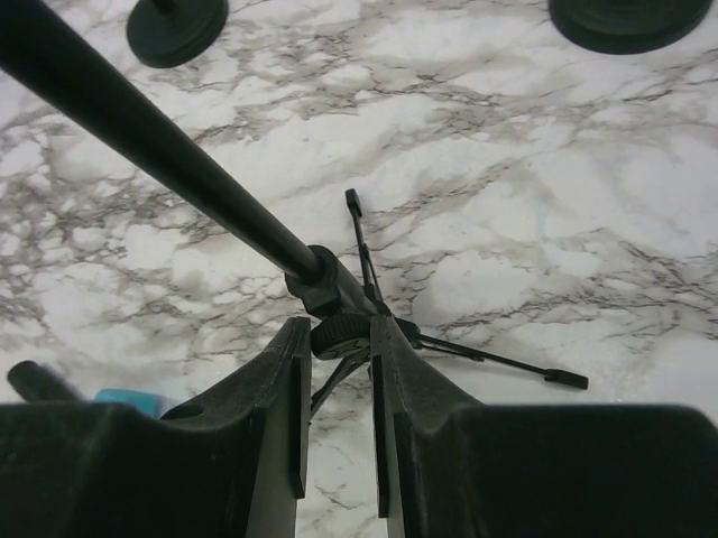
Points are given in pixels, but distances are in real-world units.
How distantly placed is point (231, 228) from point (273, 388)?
37 millimetres

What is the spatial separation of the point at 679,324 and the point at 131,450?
0.975ft

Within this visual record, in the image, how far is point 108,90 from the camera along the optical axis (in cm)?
6.1

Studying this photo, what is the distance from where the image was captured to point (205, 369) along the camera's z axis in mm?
319

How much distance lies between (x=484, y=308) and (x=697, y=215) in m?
0.142

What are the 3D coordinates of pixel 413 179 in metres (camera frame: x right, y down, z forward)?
(0.038, -0.067, 0.325)

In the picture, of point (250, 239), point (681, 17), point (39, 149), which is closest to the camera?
point (250, 239)

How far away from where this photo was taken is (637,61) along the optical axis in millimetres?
310

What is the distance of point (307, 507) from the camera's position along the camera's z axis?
0.895 feet

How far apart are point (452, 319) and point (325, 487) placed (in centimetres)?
13.2

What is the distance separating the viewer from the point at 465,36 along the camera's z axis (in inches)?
13.93

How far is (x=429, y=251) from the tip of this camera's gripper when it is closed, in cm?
16.8

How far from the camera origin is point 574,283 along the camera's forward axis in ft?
0.901

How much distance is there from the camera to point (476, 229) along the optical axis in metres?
0.301

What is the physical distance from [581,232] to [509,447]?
28.6 centimetres

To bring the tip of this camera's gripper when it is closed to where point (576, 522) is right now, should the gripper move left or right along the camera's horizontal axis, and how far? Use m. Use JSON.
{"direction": "right", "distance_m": 0.020}

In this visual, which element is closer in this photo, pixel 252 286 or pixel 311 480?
pixel 311 480

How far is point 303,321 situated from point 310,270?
0.053 feet

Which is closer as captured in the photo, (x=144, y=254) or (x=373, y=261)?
(x=373, y=261)

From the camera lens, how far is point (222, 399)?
8.0 cm

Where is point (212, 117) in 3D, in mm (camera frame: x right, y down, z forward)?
(-135, -139, 395)

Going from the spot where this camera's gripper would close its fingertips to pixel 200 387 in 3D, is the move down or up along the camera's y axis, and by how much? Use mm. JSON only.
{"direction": "down", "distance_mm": 64}

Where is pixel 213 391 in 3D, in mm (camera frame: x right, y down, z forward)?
(-29, 24, 86)

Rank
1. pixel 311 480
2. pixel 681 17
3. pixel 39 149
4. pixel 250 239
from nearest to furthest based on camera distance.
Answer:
pixel 250 239 < pixel 311 480 < pixel 681 17 < pixel 39 149

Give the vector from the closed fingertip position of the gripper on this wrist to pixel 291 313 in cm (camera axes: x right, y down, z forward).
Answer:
(-4.5, 1.0, 16.7)

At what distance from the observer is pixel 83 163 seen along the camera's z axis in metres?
0.419

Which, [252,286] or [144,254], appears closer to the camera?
[252,286]
